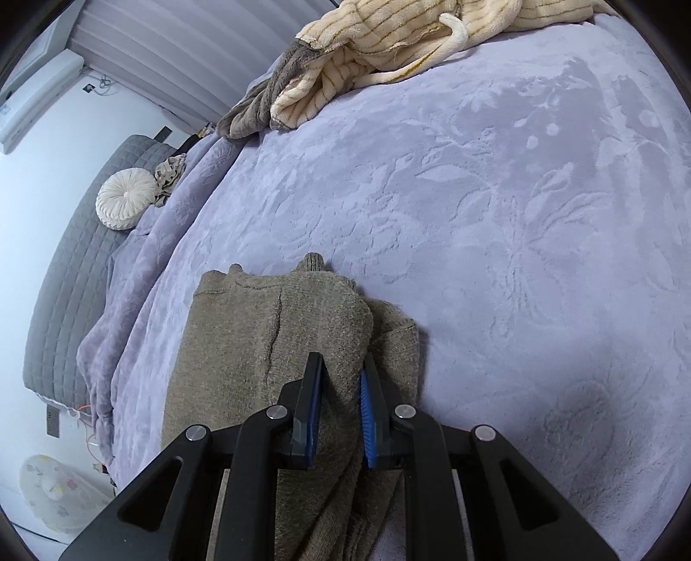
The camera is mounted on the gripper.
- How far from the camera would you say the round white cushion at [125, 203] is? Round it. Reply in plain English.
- The round white cushion at [125, 203] sits about 94 cm away.
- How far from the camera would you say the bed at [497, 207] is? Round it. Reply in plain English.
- The bed at [497, 207] sits about 12 cm away.
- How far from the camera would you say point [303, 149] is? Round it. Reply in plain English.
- Point [303, 149] sits about 25 cm away.
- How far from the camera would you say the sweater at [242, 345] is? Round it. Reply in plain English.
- The sweater at [242, 345] sits about 16 cm away.
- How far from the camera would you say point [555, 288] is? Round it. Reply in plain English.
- Point [555, 288] sits about 9 cm away.
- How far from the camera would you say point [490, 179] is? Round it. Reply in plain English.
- Point [490, 179] sits about 12 cm away.
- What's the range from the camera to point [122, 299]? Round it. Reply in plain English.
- Somewhere near 50 cm.
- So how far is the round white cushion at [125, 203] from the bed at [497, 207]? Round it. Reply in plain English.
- I'd say 146 cm.
